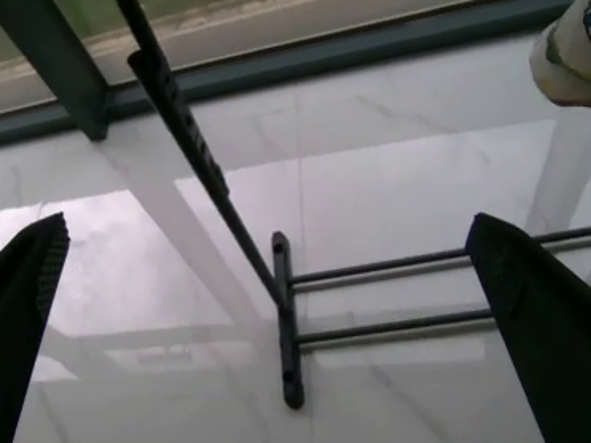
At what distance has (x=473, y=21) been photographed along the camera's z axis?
154.0cm

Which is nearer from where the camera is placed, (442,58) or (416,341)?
(416,341)

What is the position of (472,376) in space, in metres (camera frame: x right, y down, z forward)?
(0.345, 0.309, 1.071)

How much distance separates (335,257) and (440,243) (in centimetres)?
23.8

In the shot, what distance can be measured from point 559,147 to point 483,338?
0.524 m

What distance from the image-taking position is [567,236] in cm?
117.7

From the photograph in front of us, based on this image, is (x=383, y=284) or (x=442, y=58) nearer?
(x=383, y=284)

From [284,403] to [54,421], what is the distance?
53.3 cm

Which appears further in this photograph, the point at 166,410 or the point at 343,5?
the point at 343,5

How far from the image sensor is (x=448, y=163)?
1.359 meters

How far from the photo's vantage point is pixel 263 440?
3.410ft

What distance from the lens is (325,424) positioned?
1.047 meters

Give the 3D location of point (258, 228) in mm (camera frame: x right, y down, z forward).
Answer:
(-96, 20, 1323)

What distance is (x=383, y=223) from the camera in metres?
1.293

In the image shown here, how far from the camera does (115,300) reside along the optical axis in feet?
4.216

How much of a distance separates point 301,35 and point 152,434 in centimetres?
117.7

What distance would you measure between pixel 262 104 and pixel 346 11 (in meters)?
0.348

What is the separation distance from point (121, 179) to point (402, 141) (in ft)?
2.644

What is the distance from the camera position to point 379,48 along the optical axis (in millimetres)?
1567

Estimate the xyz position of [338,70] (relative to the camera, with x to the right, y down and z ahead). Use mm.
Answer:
(122, -448, 1610)

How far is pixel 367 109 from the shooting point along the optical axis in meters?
1.507
